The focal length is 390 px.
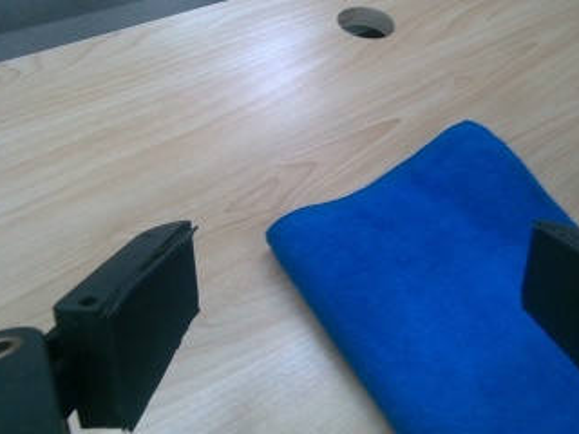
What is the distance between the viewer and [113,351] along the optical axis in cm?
6.6

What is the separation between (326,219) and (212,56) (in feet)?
0.55

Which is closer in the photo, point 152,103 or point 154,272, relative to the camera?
point 154,272

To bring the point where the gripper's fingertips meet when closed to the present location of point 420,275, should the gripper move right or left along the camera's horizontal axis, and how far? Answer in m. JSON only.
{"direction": "right", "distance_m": 0.047}

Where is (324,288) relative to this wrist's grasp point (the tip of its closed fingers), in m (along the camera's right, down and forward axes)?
(-0.002, 0.025, 0.064)

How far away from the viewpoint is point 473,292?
0.19 metres

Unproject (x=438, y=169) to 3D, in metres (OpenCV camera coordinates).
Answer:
(0.085, -0.027, 0.218)

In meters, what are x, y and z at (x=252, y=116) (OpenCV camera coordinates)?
(-0.024, -0.065, 0.257)

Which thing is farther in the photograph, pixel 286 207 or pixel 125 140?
pixel 125 140

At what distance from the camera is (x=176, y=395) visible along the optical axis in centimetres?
16.3

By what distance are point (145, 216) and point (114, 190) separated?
2.5 cm

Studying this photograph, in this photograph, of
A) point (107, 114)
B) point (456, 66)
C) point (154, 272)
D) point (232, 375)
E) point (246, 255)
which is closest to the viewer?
point (154, 272)

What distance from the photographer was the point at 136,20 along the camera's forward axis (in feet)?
4.31

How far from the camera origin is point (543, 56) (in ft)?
1.03

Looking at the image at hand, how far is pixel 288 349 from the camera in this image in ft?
0.57

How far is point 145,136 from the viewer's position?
243 mm

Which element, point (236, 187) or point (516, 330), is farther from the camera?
point (236, 187)

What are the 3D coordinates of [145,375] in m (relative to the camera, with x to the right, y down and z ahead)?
(-0.027, 0.030, 0.076)

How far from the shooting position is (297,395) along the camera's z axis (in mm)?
164

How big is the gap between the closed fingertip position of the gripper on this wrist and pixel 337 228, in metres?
0.08

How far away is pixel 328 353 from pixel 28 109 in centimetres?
23.3

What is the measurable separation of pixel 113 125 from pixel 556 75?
332mm

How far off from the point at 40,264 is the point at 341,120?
187mm

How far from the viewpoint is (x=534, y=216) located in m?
0.20

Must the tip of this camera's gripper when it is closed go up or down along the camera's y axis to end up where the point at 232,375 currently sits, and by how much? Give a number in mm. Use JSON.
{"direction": "down", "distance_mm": 59}

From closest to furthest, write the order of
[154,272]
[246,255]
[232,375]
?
[154,272]
[232,375]
[246,255]
